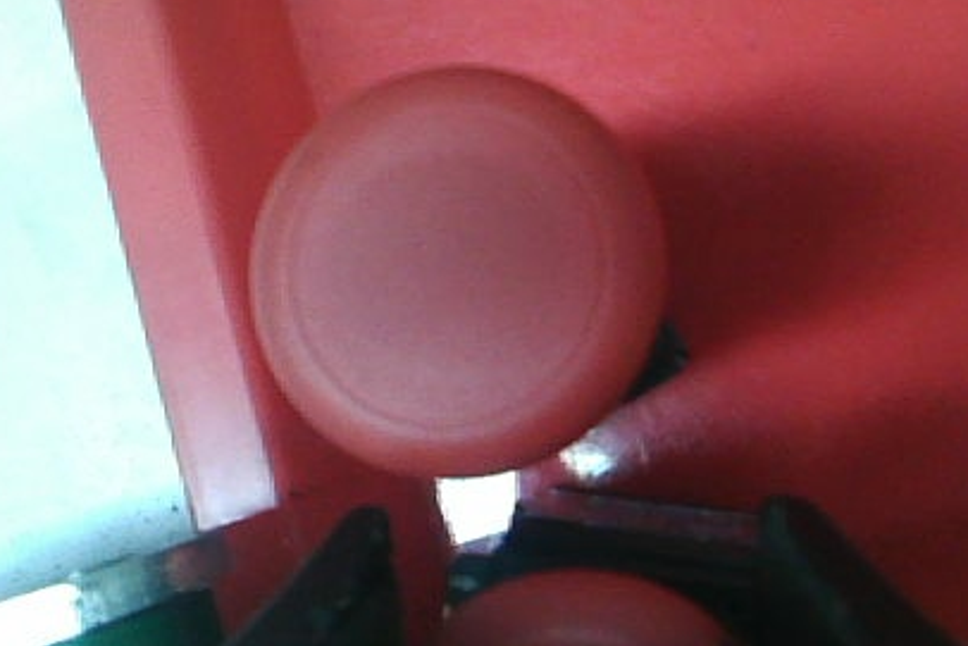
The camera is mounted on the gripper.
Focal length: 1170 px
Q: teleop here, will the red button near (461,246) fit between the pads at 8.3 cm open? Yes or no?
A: yes
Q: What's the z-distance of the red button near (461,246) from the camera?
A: 10.6 cm
